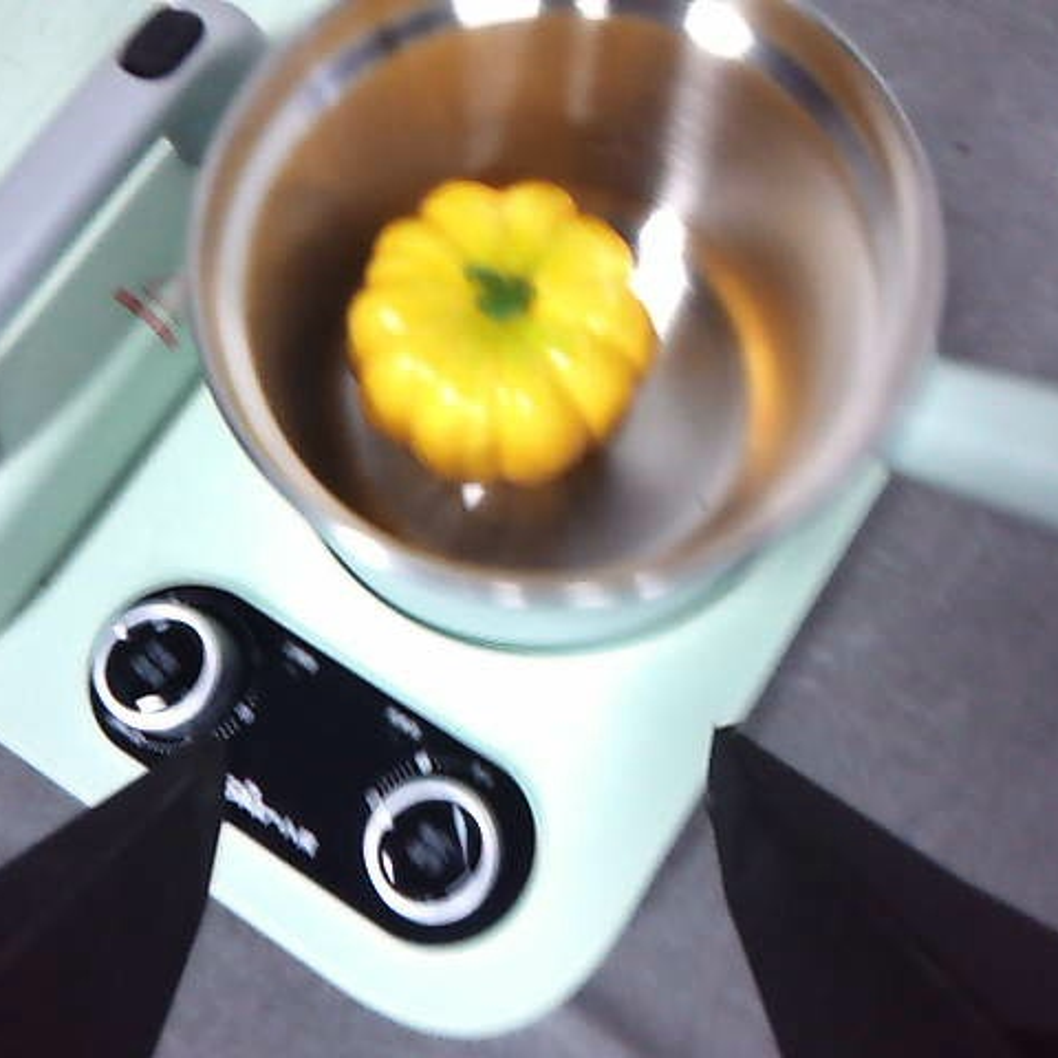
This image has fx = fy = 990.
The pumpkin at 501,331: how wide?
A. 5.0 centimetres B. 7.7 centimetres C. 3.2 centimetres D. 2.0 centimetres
B. 7.7 centimetres
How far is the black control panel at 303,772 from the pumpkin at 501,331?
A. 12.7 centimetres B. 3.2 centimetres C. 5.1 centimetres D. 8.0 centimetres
A. 12.7 centimetres
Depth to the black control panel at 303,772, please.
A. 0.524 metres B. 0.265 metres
B. 0.265 metres
